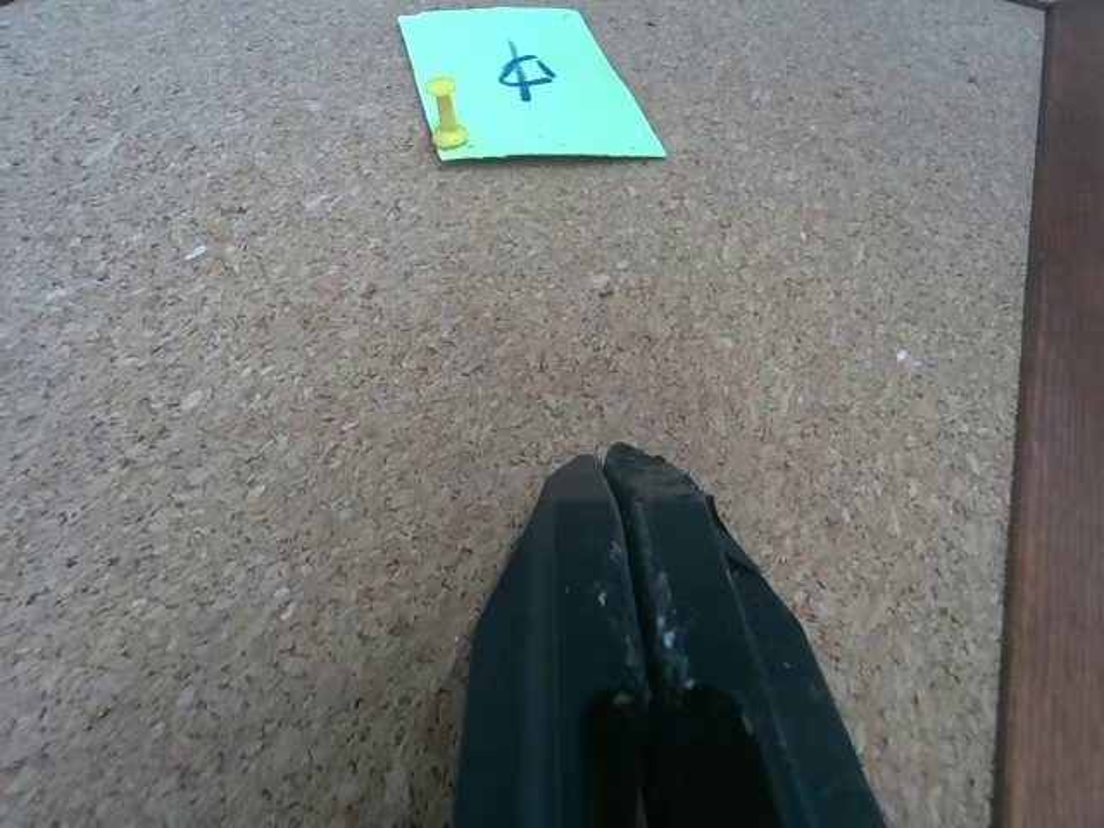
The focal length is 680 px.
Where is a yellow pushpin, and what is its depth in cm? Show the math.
Location: (447, 116)
Opposite edges: (443, 79), (452, 149)
Span in pixels = sqrt((452 - 443)**2 + (149 - 79)**2) = 71 px
Real span ~ 1.4 cm
Distance = focal length * real span / span in pixels = 680 * 1.4 / 71 = 13.4 cm
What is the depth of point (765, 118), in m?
0.171
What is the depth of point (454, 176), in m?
0.147
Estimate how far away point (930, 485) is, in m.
0.110
